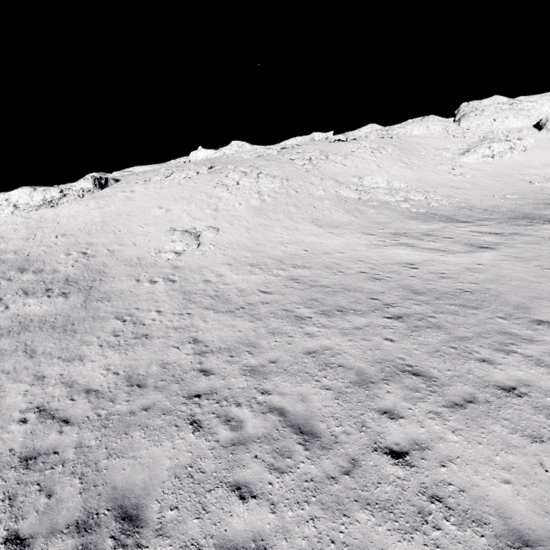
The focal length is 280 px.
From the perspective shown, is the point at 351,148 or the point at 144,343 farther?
the point at 351,148

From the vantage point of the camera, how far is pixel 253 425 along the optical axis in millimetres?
7348

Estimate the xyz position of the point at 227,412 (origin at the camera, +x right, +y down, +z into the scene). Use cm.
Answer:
(-135, 392, 781)

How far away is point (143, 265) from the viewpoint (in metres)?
18.3

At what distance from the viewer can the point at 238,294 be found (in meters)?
14.5

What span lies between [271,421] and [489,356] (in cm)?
742

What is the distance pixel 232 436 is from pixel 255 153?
3850 cm

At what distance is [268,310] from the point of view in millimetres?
12820

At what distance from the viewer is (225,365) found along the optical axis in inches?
381

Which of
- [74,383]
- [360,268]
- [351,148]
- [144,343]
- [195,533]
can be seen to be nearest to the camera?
[195,533]

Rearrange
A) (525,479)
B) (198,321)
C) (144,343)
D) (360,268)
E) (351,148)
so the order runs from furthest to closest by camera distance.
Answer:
(351,148)
(360,268)
(198,321)
(144,343)
(525,479)

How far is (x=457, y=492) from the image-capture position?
221 inches

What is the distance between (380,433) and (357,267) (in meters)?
10.6

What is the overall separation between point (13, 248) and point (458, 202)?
1554 inches

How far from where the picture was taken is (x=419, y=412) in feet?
24.0

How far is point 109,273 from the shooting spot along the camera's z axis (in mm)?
17578

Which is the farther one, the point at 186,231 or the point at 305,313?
the point at 186,231

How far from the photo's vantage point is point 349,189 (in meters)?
28.2

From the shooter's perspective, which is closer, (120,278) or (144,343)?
(144,343)

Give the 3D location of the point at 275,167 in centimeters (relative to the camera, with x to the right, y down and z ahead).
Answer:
(5, -1337, 3409)

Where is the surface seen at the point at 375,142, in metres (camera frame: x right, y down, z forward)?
(16.10, -21.35, 44.22)

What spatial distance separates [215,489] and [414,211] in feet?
84.9

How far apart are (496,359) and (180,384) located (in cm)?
1028
